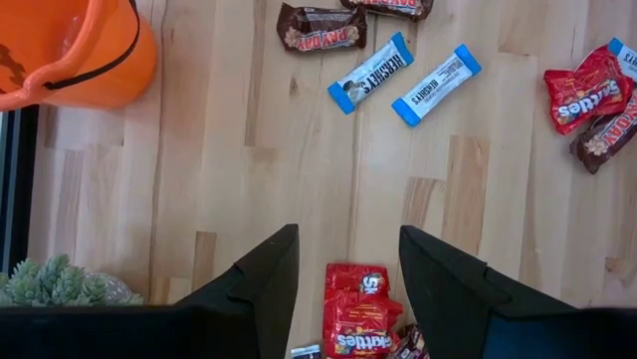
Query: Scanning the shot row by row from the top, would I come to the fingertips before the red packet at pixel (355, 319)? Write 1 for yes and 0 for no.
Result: 1
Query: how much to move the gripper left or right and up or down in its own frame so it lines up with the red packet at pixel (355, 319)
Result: Right: 0.9 inches, then down: 7.3 inches
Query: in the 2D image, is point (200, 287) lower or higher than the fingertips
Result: Lower
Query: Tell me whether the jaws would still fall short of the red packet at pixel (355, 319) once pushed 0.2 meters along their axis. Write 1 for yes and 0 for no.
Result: 0
